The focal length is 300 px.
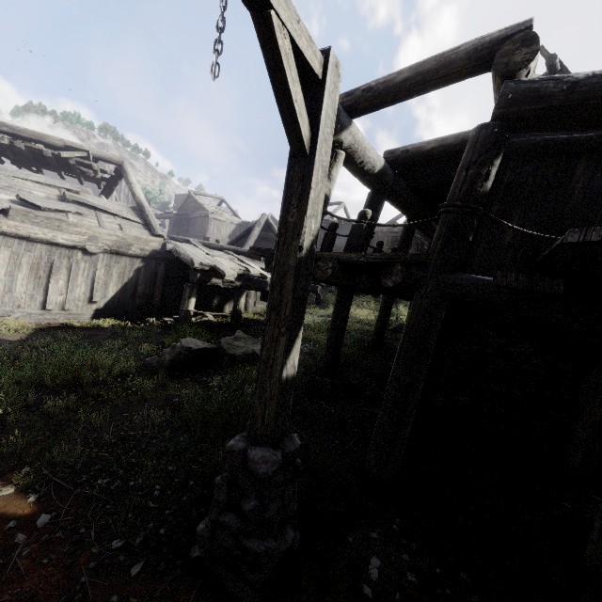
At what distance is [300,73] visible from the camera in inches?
101

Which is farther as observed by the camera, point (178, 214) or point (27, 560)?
point (178, 214)

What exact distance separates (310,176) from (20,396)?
5.70m

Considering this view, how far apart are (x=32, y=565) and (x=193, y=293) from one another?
856 cm

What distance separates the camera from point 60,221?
364 inches

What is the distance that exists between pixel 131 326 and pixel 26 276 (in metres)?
3.14

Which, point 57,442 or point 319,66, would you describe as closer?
point 319,66

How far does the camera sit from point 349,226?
28.9 m

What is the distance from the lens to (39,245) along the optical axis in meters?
8.98

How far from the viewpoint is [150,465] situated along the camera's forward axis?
3.87m

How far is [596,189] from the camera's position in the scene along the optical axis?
464 cm

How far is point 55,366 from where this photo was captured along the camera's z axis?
234 inches

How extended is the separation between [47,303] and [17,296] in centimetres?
70

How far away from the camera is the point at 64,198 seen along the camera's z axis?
1000cm

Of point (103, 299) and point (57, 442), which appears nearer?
point (57, 442)

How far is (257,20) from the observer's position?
2049 mm

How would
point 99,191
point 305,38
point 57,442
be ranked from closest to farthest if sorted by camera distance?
point 305,38 → point 57,442 → point 99,191

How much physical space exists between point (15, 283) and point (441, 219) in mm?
11227

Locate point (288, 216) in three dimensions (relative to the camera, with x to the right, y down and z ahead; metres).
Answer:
(-0.12, -0.77, 2.75)

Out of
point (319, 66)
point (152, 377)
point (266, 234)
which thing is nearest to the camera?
point (319, 66)

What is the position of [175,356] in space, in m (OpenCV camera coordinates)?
(-3.00, 1.34, 7.18)

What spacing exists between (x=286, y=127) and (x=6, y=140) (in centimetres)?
1382

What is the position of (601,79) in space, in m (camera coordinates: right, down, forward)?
(2.99, -2.20, 2.99)
